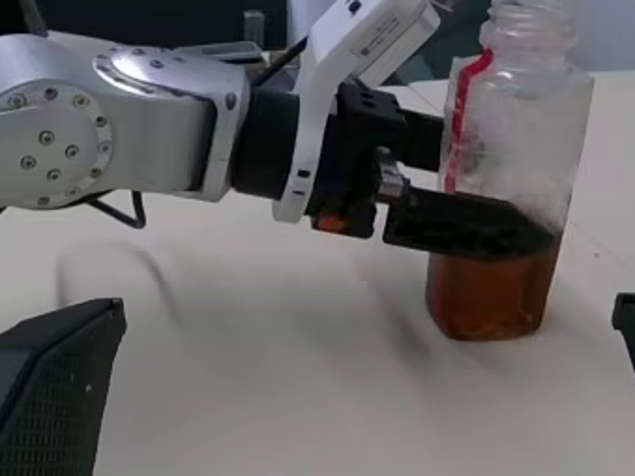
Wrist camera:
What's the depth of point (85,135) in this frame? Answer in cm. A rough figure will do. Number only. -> 28
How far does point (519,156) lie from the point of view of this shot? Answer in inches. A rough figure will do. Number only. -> 13
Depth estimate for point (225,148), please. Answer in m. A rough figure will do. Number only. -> 0.31
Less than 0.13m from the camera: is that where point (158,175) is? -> No
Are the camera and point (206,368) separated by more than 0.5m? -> No
